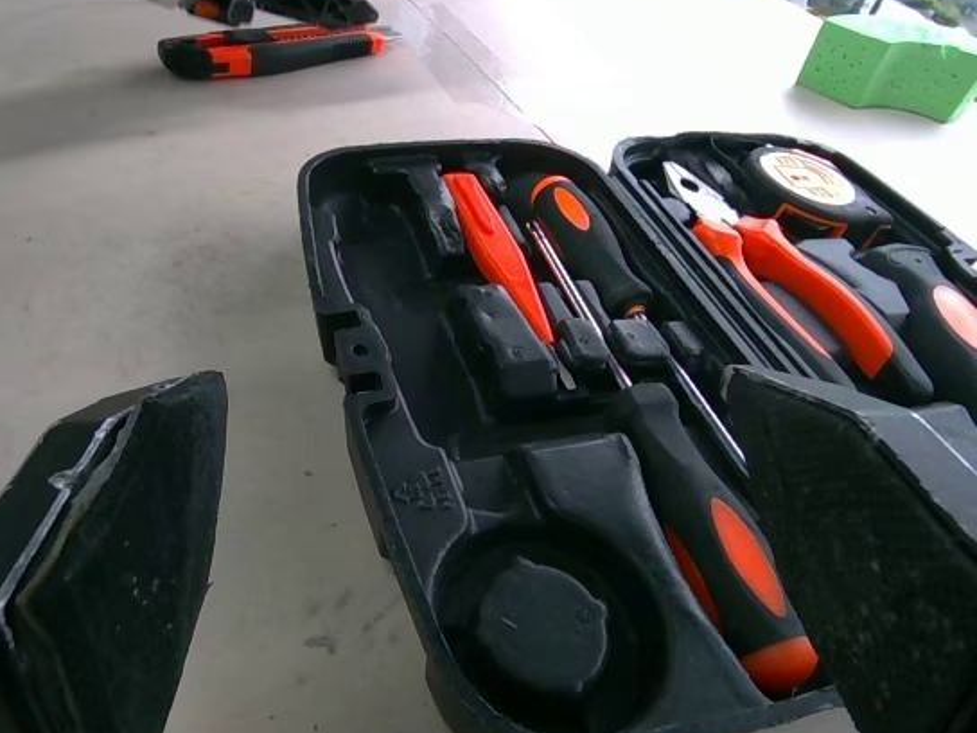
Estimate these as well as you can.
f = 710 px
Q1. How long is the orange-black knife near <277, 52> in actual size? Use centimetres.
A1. 14.3 cm

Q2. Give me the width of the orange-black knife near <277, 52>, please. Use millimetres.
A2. 27 mm

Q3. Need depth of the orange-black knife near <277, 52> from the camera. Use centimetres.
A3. 41.5 cm

